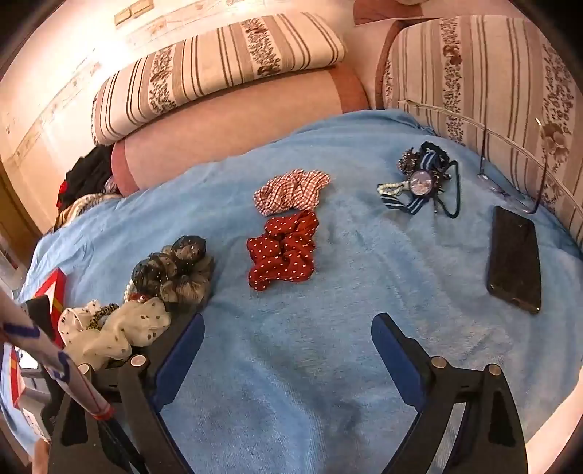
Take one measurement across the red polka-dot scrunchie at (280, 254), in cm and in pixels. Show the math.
True size ≈ 6.3 cm
Opposite edges: (251, 257), (314, 244)
Apparent size = sqrt((314 - 251)^2 + (257 - 244)^2) = 64 px
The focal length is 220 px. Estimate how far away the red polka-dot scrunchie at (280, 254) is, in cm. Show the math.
Depth = focal length * true size / apparent size = 220 * 6.3 / 64 = 21.7 cm
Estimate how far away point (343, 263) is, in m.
0.22
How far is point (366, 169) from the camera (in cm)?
32.7
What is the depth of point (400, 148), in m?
0.35
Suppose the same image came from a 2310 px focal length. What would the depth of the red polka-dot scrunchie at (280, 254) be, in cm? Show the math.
Depth = focal length * true size / apparent size = 2310 * 6.3 / 64 = 227.4 cm
